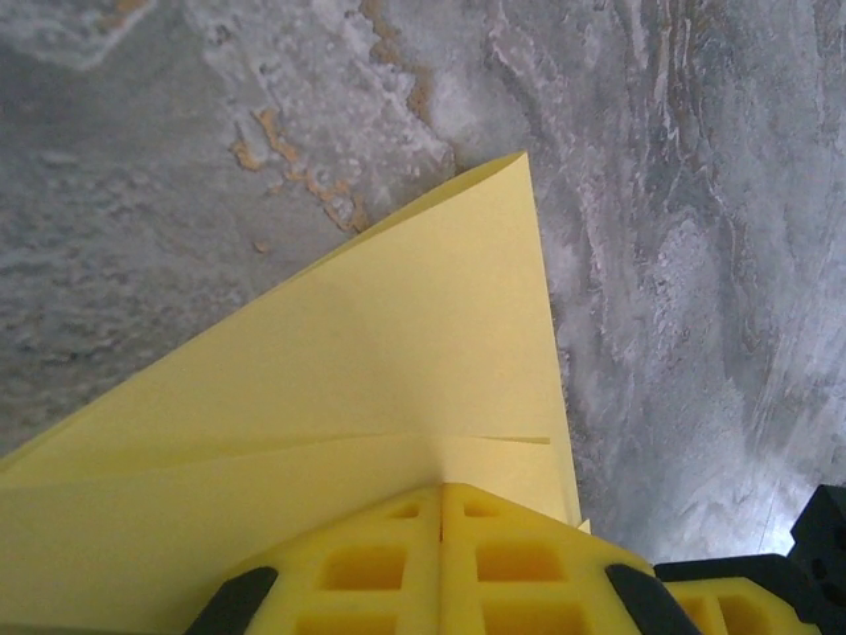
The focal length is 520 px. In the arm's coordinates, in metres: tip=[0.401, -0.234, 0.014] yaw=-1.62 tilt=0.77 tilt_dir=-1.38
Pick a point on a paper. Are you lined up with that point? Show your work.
Paper: at (391, 371)
Going straight down, the gripper lands at: (431, 509)
Error right in the picture ≈ -0.008 m
Error up in the picture ≈ 0.030 m
Picture right, in the arm's axes = (cos(yaw), sin(yaw)) = (cos(-1.62), sin(-1.62)) = (-0.049, -0.999)
Picture up, in the arm's axes = (-sin(yaw), cos(yaw)) = (0.999, -0.049)
Move = error right × picture right + error up × picture up = -0.008 × (-0.049, -0.999) + 0.030 × (0.999, -0.049) = (0.030, 0.007) m
New position = tip + move = (0.401, -0.234) + (0.030, 0.007) = (0.431, -0.227) m
Distance to move = √(0.030² + 0.007²) = 0.031 m
Lined up (within 0.02 m)? 0.031 ≥ 0.02, so no
